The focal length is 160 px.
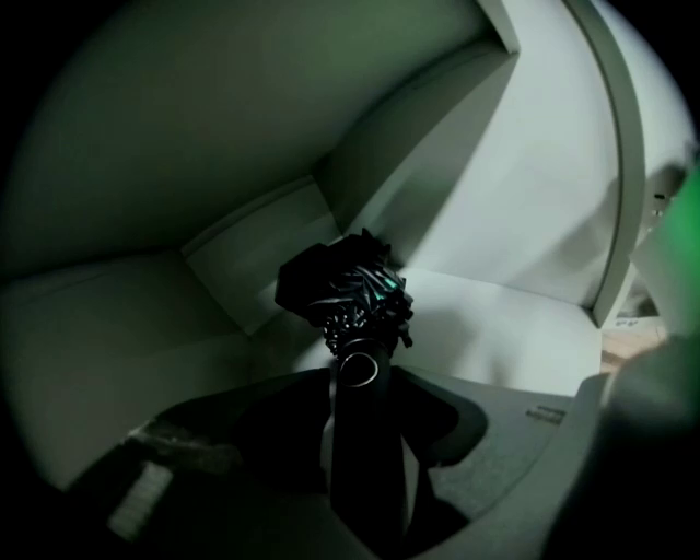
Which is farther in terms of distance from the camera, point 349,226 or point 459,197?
point 349,226

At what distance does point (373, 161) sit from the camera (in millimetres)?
177

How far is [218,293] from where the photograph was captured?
9.52 inches

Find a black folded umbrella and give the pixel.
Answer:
[345, 290]

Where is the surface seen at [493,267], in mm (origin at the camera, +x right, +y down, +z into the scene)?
(143, -14, 137)

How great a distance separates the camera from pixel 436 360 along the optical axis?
0.11 m

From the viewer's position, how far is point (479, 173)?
101 mm

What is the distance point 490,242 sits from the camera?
5.02 inches

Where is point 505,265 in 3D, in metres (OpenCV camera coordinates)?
(0.148, -0.016, 0.125)

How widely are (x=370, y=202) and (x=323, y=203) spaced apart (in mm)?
120

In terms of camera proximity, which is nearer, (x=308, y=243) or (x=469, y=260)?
(x=469, y=260)

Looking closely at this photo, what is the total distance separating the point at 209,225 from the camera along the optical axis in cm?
21.5

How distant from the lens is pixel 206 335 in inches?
6.39

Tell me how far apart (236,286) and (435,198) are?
0.32 m

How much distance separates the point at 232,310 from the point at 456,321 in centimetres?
33.3

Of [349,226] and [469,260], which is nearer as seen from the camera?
[469,260]

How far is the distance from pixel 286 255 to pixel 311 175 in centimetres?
16.2

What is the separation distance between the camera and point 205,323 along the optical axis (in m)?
0.18
